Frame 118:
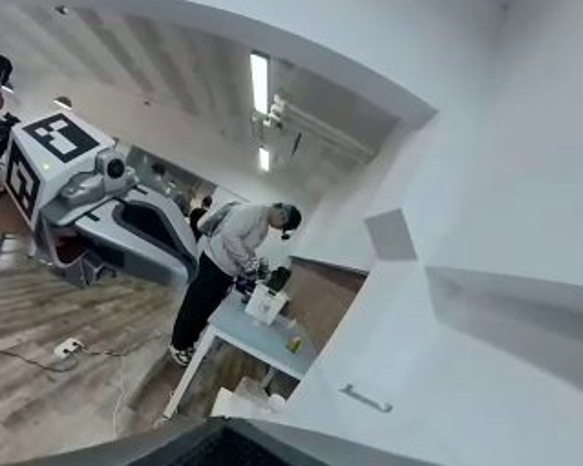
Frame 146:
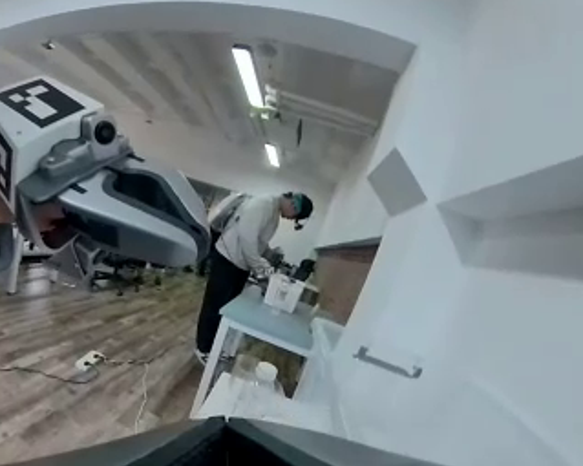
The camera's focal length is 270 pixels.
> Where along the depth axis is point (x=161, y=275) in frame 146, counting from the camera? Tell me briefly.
Around 14.2 feet.
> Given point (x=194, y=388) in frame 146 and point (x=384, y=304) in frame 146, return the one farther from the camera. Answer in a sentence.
Point (x=194, y=388) in frame 146 is further.
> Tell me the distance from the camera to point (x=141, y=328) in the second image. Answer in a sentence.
It's roughly 7.4 feet from the lens.
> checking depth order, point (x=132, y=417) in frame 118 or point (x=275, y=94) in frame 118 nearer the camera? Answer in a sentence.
Point (x=132, y=417) in frame 118 is in front.
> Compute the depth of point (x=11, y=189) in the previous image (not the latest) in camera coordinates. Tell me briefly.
Around 0.6 feet.
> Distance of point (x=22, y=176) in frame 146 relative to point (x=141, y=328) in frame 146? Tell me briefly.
Best guess: 8.6 feet.
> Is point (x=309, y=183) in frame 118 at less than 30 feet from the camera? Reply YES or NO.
YES
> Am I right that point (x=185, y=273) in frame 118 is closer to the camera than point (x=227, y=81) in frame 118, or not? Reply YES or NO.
YES
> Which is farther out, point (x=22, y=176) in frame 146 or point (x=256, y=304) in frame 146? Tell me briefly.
Point (x=256, y=304) in frame 146, by depth.
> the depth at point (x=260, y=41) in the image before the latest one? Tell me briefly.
About 4.3 feet.
